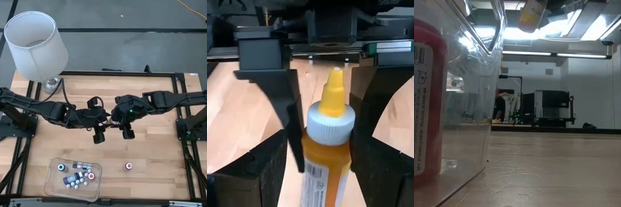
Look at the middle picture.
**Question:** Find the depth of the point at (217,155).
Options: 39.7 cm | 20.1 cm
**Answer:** 39.7 cm

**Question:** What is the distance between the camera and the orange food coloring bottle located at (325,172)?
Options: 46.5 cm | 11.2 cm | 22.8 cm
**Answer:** 11.2 cm

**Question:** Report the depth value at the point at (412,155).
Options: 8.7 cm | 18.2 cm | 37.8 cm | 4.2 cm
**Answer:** 37.8 cm

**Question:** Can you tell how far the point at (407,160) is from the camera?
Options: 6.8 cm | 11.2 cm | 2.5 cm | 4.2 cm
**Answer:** 6.8 cm

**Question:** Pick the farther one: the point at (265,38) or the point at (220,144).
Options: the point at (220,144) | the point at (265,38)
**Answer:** the point at (220,144)

